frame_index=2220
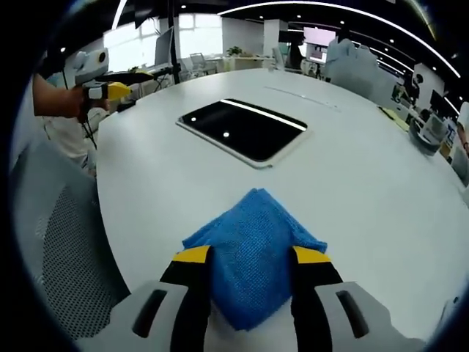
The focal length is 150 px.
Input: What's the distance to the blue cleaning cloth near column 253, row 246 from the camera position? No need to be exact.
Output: About 100 millimeters
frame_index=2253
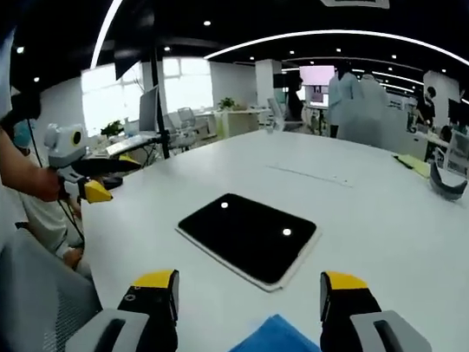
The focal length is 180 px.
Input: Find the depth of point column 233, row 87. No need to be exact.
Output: About 5868 millimeters
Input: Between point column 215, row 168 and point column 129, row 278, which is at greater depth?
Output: Point column 215, row 168
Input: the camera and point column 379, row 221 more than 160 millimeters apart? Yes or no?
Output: Yes
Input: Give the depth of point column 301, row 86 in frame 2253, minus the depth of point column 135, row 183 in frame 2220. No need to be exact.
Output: 2112 millimeters
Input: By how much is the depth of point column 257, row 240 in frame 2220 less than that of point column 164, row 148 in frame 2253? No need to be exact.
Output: 899 millimeters
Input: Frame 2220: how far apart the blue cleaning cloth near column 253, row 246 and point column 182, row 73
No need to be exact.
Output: About 3169 millimeters
